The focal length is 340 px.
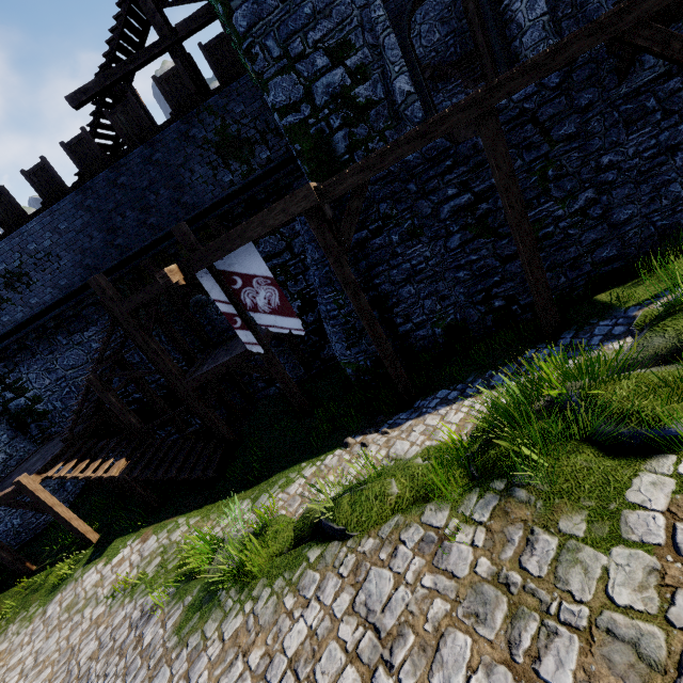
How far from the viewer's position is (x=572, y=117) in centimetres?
870

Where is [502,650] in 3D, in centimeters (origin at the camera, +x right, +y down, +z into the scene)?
(125, 240, 265)

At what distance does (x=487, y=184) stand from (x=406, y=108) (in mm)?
2925

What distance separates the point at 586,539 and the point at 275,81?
11147mm

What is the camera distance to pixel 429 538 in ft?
12.5

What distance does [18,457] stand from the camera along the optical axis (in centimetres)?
1474

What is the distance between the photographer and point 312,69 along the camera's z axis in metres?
8.86

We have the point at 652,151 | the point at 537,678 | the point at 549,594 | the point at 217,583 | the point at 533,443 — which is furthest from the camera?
the point at 652,151

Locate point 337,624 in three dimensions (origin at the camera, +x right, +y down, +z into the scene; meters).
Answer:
(-0.04, 3.11, 3.75)

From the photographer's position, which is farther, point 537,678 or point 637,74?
point 637,74

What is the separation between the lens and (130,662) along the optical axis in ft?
19.5

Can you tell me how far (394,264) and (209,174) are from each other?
718 cm

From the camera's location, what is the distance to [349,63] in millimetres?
8766

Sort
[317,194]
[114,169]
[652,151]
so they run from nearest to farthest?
[317,194], [652,151], [114,169]

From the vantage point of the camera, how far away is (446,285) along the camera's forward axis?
1006cm

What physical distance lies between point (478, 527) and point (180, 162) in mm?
13208

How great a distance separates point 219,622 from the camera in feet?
16.7

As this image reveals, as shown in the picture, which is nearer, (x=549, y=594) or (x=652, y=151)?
(x=549, y=594)

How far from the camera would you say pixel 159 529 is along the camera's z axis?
398 inches

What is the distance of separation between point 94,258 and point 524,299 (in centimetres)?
1481

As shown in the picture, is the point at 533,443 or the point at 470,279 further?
the point at 470,279

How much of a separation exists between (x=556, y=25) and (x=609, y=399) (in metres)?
9.95

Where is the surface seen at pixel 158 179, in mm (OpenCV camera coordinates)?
(-6281, -5548, 11719)
